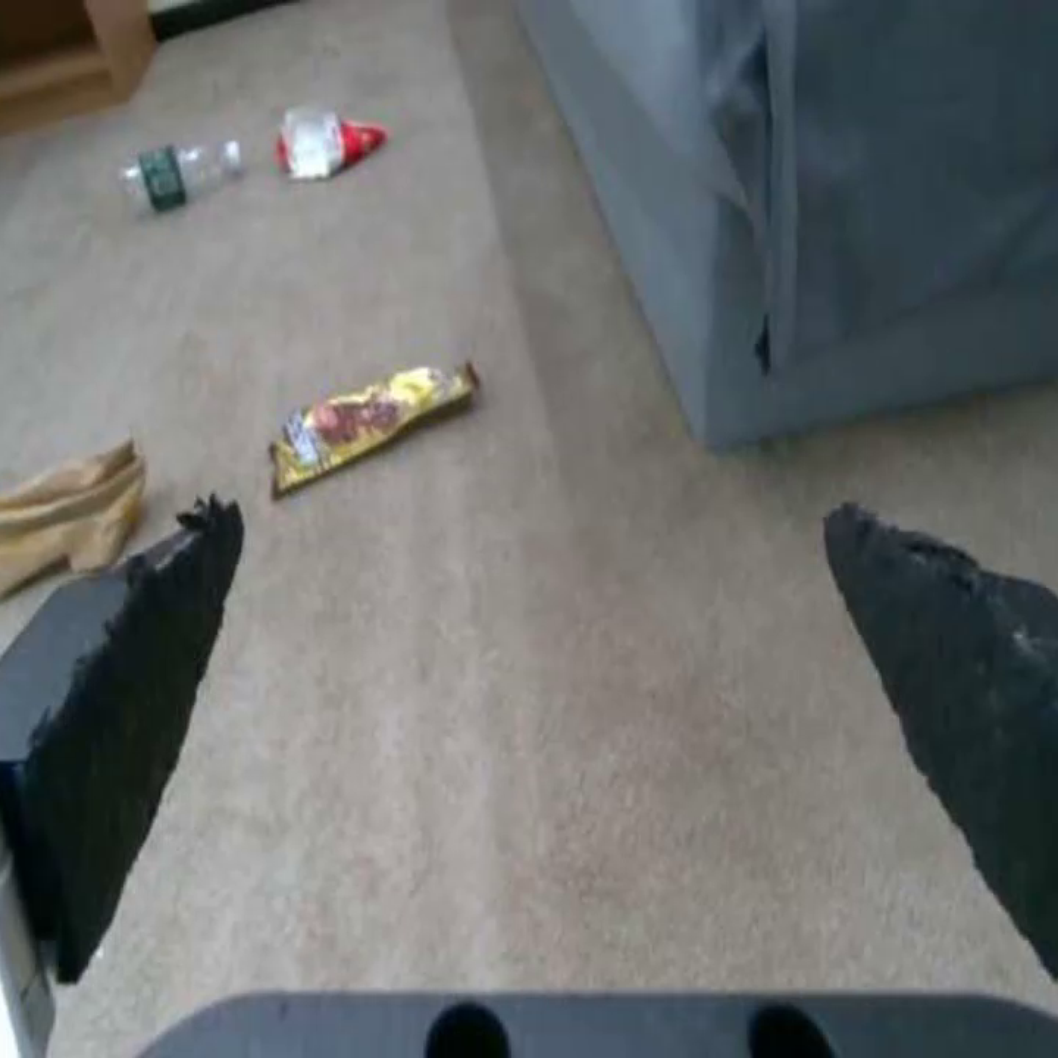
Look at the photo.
Prompt: Figure out the length of the red-white snack bag. I need it in millimeters. A rough figure will do. Tell me briefly.
Response: Approximately 158 mm.

Prompt: What distance separates the red-white snack bag from the camera, in millimeters? A rough figure will do. Tell me briefly.
Response: 1049 mm, roughly.

